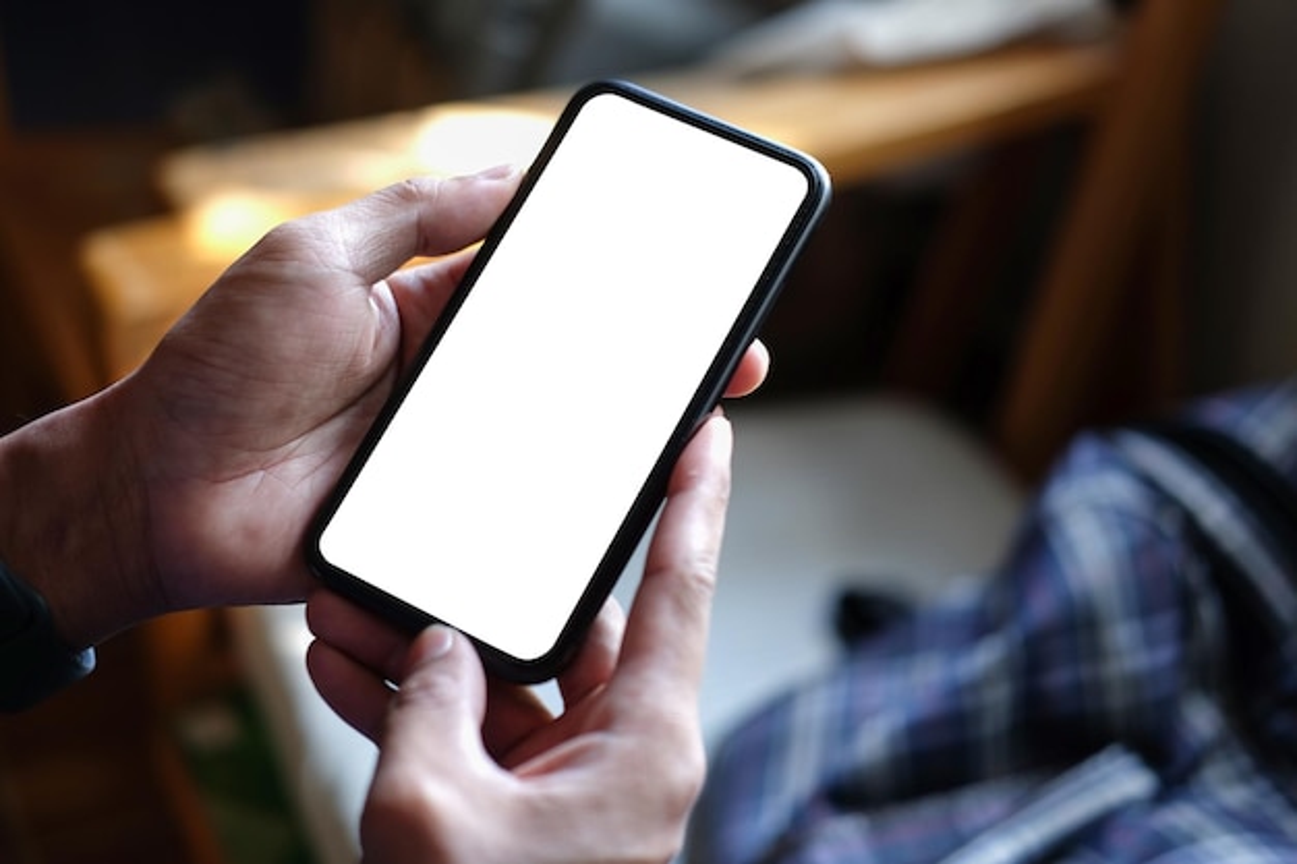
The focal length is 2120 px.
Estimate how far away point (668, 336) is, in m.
0.511
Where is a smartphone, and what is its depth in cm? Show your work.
Pixel: (566, 376)
Opposite edges: (409, 628), (728, 127)
Span in the image = √((728 − 409)² + (628 − 127)²) = 594 px
Actual span ≈ 14.4 cm
Distance from the camera = focal length × actual span / span in the image = 2120 × 14.4 / 594 = 51.4 cm
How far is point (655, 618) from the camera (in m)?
0.467
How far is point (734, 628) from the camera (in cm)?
69.9
